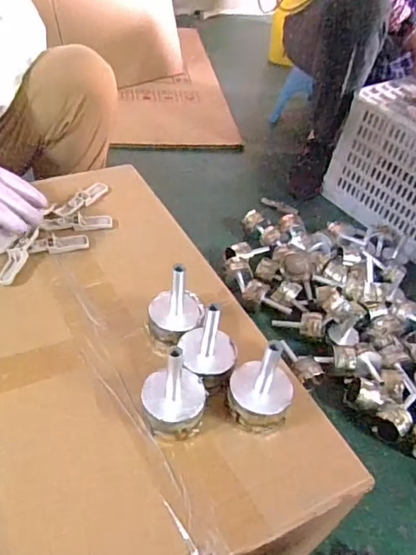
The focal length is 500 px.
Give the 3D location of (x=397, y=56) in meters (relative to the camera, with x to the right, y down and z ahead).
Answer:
(0.527, -0.615, 1.502)

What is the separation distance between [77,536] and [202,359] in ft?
0.679

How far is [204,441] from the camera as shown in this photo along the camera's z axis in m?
0.490

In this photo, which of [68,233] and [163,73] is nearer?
[68,233]

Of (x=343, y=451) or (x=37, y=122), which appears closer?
(x=343, y=451)

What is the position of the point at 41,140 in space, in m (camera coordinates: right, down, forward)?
(-0.280, -0.227, 0.845)

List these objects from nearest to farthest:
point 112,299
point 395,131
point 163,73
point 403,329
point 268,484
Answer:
point 268,484, point 112,299, point 403,329, point 395,131, point 163,73

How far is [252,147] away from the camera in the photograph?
77.24 inches

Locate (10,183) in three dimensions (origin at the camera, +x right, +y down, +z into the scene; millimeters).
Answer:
(-241, -113, 606)

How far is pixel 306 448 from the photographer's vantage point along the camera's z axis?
0.496m

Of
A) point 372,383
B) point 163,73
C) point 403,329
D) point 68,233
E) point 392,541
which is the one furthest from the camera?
point 163,73

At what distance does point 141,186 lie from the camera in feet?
2.607

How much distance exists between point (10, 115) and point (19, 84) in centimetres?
4.8

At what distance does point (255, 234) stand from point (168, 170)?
39.2 cm

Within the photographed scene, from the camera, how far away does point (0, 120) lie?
31.86 inches

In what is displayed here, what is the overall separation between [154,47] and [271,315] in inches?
50.43

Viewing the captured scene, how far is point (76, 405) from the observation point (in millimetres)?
501

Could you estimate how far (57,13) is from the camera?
5.555 ft

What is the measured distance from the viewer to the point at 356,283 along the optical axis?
1156 millimetres

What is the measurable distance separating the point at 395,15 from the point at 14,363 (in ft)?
4.404

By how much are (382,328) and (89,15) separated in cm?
142.5

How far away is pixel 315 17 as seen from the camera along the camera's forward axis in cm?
145.9

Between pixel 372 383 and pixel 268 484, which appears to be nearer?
pixel 268 484
